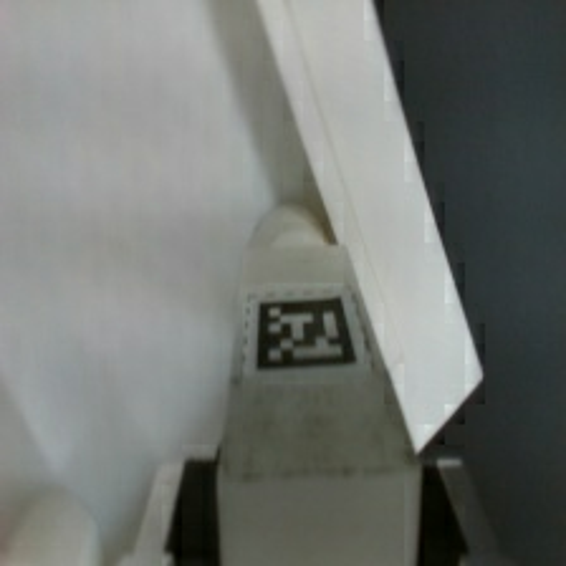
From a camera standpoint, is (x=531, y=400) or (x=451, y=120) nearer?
(x=451, y=120)

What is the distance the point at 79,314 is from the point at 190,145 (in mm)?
56

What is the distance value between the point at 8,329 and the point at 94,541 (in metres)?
0.057

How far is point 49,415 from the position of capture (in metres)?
0.156

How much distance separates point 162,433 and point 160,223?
4.8 centimetres

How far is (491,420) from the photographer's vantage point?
16.7cm

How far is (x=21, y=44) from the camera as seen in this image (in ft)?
0.440

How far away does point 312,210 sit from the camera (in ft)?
0.479

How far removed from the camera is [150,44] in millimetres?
136

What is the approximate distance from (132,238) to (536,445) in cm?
17.2

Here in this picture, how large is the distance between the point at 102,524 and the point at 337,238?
11.8 cm

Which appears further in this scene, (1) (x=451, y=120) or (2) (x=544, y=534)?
(2) (x=544, y=534)

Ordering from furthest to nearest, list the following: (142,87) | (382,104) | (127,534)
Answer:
(127,534)
(142,87)
(382,104)

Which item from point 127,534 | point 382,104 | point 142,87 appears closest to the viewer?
point 382,104

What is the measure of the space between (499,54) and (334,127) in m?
0.070

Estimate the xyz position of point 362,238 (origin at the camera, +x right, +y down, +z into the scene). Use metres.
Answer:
(0.023, -0.007, 0.124)

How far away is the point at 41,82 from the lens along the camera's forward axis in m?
0.136

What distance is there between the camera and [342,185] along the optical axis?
0.121 m

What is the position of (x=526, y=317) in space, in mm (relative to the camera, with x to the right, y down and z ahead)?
(96, 9, 161)

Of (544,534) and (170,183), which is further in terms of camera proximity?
(544,534)

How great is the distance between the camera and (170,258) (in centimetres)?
14.8

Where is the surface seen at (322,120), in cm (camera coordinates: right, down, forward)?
(1.0, -2.6, 11.8)

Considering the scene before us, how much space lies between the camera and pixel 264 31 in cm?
13.7
